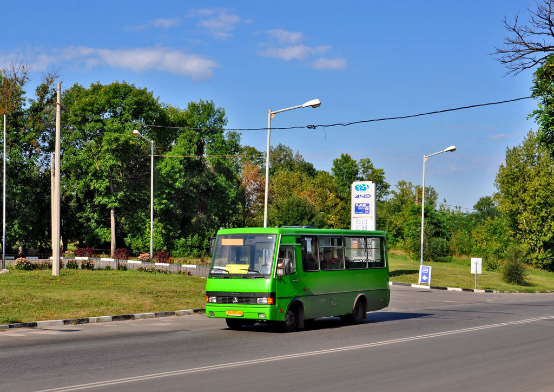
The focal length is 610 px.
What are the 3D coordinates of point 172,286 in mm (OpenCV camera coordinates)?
(-4532, 3943, 26625)

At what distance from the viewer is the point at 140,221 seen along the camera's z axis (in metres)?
57.0

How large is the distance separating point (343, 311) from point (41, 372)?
9.90m

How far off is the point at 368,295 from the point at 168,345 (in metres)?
7.71

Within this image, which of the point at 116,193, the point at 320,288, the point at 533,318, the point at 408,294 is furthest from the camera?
the point at 116,193

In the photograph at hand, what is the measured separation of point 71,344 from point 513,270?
39.8 meters

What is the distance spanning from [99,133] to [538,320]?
4632cm

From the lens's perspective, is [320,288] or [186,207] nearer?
[320,288]

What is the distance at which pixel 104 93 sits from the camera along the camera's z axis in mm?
57688

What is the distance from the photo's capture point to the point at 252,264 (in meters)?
15.6

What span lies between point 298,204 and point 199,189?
10860mm

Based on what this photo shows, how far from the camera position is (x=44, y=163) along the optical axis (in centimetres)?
5978

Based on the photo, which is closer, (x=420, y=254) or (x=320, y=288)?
(x=320, y=288)

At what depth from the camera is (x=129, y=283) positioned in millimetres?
26891

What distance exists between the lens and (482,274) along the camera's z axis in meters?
55.2

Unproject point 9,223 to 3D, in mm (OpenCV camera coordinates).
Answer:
(-23093, 2358, 52812)

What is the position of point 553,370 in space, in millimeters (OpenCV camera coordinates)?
(4743, 2996, 10508)

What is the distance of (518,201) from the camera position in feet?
231

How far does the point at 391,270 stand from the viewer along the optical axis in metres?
49.8

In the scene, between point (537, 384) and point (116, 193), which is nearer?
point (537, 384)

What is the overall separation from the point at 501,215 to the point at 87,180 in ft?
161

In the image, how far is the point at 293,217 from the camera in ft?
210

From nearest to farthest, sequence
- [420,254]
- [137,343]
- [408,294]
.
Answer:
[137,343], [408,294], [420,254]
